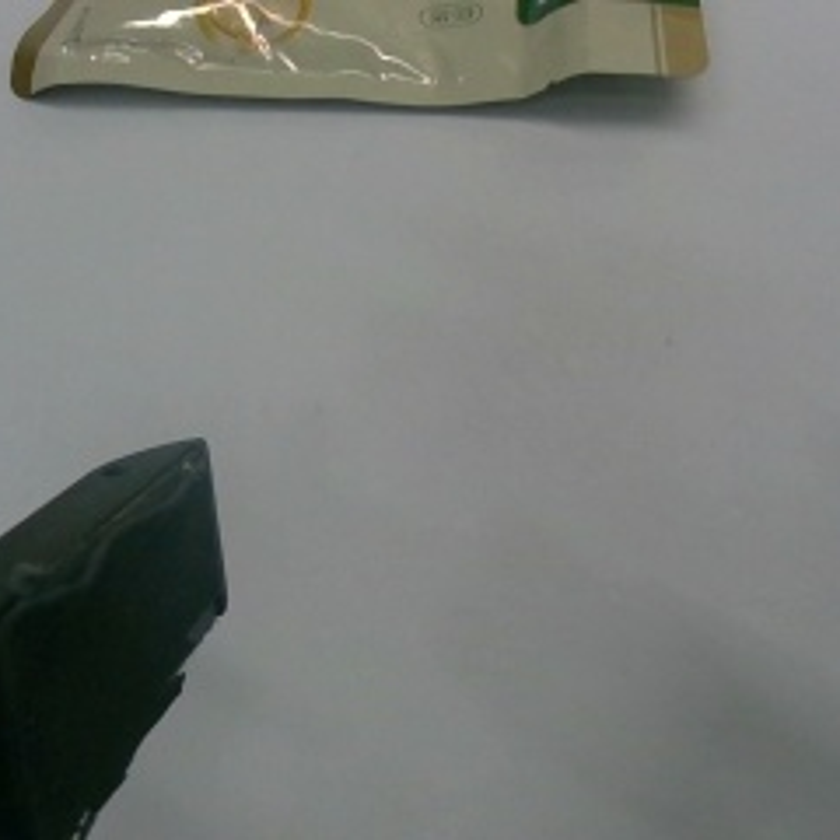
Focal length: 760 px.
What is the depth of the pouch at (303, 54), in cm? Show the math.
Actual span ~ 18.0 cm
Endpoints: (15, 54), (708, 54)
Span in the image = 708 - 15 = 693 px
Depth = focal length * actual span / span in the image = 760 * 18.0 / 693 = 19.7 cm
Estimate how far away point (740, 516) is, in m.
0.145
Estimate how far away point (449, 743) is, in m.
0.126
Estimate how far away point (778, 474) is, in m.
0.150
